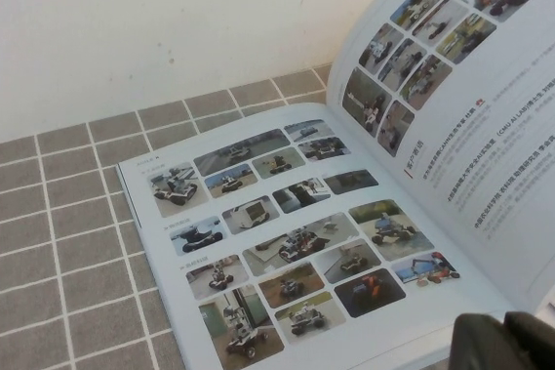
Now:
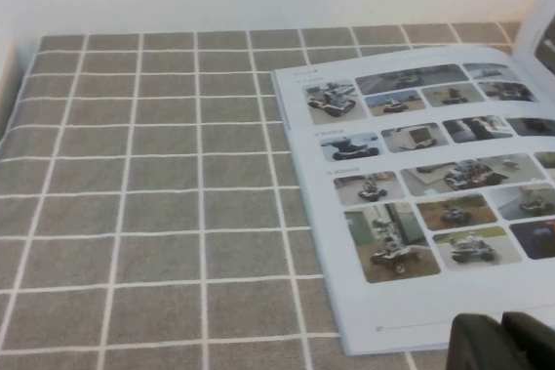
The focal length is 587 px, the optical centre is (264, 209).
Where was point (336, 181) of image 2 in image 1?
[188, 275]
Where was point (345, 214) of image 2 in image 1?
[200, 308]
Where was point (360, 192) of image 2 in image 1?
[210, 283]
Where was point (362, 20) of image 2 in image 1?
[192, 91]
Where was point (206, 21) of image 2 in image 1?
[44, 123]
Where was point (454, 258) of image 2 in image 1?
[293, 331]
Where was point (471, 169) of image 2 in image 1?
[299, 238]
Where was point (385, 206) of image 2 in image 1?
[233, 292]
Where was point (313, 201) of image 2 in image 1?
[170, 301]
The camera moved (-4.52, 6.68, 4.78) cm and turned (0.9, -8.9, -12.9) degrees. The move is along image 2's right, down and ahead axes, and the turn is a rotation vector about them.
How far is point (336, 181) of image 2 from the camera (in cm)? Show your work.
Match in image 1: (188, 275)
Lens distortion: small
With the camera's turn undone = (188, 275) rotated by (-0.9, 8.9, 12.9) degrees = (265, 275)
Parallax in y = 275 - 181 = 94 px
Pixels from centre = 275 - 209 = 66 px
Depth = (focal length * move down - pixels from centre * move ahead) / parallax = (587 * 6.68 - 66 * 4.78) / 94 = (3921.16 - 315.48) / 94 = 3605.68 / 94 = 38.4 cm
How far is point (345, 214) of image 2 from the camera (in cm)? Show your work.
Match in image 1: (200, 308)
Lens distortion: small
With the camera's turn undone = (200, 308) rotated by (-0.9, 8.9, 12.9) degrees = (269, 310)
Parallax in y = 310 - 214 = 96 px
Pixels from centre = 310 - 209 = 101 px
Depth = (focal length * move down - pixels from centre * move ahead) / parallax = (587 * 6.68 - 101 * 4.78) / 96 = (3921.16 - 482.78) / 96 = 3438.38 / 96 = 35.8 cm
